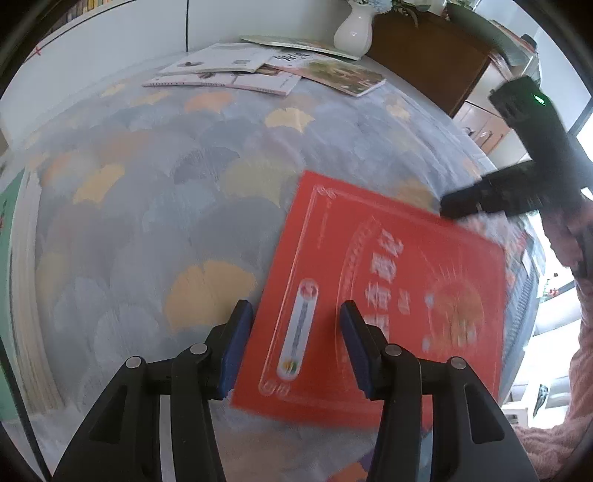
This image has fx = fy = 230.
Which one is closer to the lens, the point at <129, 311> or the red book at <389, 296>, in this image?
Closer: the point at <129, 311>
Which one is closer to the lens, the scattered books at <261, 72> or the table at <166, 167>, in this image?
Closer: the table
Which one is closer to the lens, the point at <451, 104> or the point at <451, 298>, in this image?
Closer: the point at <451, 298>
Which one is closer to the lens, the point at <111, 301> or the point at <374, 349>, in this image?
Closer: the point at <374, 349>
At what distance from the camera does the point at <166, 158> appear?
It's about 15.9 centimeters away.
How far from the camera would you say the point at <175, 168> is?
Approximately 15.7 centimeters.
Tell me the distance between the red book at <389, 296> and the scattered books at <261, 72>.
Roughly 31.5 centimeters.
Length of the straight line joining the point at <374, 349> and the table at <166, 167>?
It comes to 18.8 centimeters.
